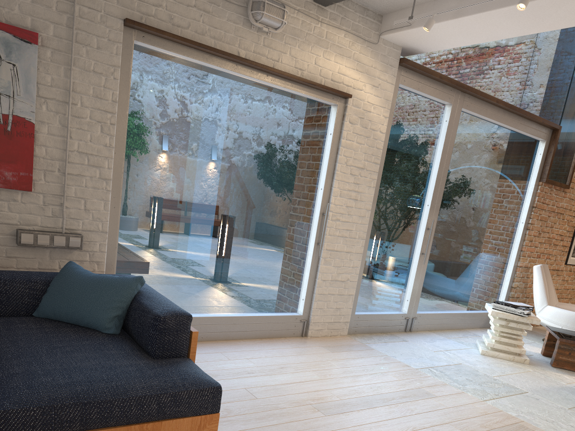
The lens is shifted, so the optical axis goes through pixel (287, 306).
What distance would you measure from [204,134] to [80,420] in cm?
259

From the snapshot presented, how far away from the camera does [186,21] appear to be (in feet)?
11.4

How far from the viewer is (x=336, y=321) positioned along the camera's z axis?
5.09 meters

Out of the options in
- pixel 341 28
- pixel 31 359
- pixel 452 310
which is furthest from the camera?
pixel 452 310

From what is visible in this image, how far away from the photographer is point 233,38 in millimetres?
3686

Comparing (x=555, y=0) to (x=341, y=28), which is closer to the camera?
(x=555, y=0)

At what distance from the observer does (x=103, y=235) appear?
11.6 ft

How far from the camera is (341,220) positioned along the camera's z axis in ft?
15.6

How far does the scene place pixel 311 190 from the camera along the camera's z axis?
4582mm

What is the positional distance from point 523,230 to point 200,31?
16.6ft

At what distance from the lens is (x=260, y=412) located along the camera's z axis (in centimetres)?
309

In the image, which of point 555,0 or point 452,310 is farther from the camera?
point 452,310

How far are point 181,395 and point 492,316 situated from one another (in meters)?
4.18

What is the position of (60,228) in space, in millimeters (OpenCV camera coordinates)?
(-1561, -540, 3364)

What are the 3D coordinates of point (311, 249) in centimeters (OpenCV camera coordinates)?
(23, -55, 473)

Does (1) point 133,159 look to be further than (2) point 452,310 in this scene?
No

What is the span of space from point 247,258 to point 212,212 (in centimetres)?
54

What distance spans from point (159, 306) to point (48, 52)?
1.79 m

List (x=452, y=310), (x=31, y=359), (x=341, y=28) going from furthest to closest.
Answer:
(x=452, y=310) → (x=341, y=28) → (x=31, y=359)

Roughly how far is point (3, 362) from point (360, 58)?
150 inches

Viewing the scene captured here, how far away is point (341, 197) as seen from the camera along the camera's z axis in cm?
469

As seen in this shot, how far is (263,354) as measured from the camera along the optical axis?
13.8 ft

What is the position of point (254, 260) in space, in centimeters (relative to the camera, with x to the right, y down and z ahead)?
(-30, -42, 444)
